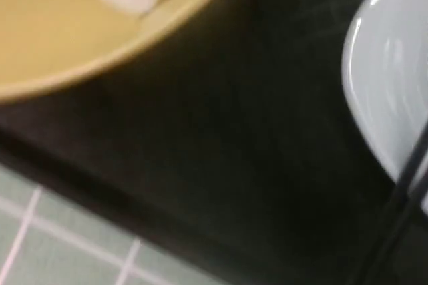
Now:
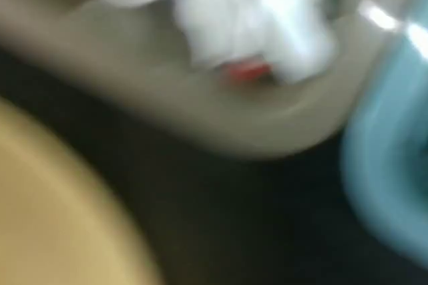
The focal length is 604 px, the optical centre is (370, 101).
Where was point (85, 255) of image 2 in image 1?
out of view
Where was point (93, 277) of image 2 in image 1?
out of view
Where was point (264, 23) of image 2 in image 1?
out of view
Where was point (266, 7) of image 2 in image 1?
out of view
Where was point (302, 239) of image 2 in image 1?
out of view
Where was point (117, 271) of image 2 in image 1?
out of view
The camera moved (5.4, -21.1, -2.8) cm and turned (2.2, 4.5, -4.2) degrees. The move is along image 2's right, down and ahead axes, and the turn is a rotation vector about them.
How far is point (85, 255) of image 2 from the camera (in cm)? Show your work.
Match in image 1: out of view, so can't triangulate
Depth by eye ≈ 23.0 cm
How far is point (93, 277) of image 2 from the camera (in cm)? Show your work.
Match in image 1: out of view, so can't triangulate
Depth by eye ≈ 22.9 cm
